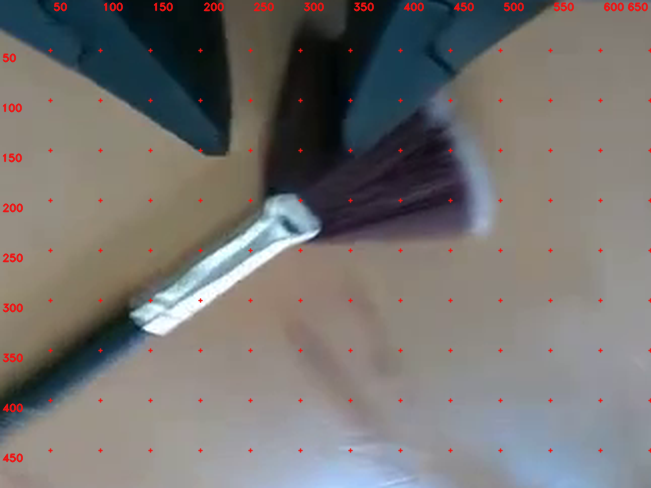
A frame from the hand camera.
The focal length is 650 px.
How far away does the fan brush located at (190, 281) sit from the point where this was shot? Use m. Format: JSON {"estimate_m": 0.125}
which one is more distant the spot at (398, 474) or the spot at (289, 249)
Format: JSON {"estimate": "spot at (398, 474)"}
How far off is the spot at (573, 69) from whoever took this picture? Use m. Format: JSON {"estimate_m": 0.111}
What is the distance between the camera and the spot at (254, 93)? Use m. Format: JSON {"estimate_m": 0.106}
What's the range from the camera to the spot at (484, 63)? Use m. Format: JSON {"estimate_m": 0.108}
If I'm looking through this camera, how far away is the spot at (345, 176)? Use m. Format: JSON {"estimate_m": 0.116}
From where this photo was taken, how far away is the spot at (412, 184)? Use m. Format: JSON {"estimate_m": 0.119}
